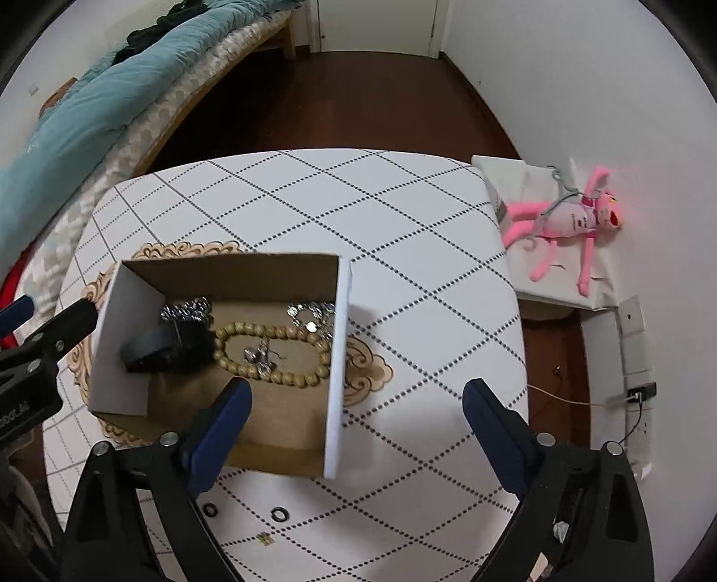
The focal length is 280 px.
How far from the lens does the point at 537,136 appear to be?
0.677 meters

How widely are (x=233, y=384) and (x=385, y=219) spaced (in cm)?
20.1

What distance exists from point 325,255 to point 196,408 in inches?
6.29

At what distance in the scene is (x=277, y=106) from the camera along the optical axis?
3.410 feet

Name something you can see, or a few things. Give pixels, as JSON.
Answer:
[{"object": "bead bracelet", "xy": [274, 354]}]

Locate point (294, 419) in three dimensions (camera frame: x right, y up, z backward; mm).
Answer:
(-45, -84, -184)

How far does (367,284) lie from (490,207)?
0.163 metres

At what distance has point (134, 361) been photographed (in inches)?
5.62

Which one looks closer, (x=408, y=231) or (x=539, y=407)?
(x=408, y=231)

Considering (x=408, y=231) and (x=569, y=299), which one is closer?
(x=408, y=231)

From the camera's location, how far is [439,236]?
243 millimetres

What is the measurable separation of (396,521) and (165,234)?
348 millimetres

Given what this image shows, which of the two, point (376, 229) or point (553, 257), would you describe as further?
point (553, 257)

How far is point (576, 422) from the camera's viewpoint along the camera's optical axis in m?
0.536

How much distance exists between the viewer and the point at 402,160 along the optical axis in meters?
0.279

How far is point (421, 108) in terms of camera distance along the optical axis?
41.39 inches

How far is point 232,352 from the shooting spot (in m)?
0.199

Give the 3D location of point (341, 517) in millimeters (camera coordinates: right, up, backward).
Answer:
(-11, -157, -159)
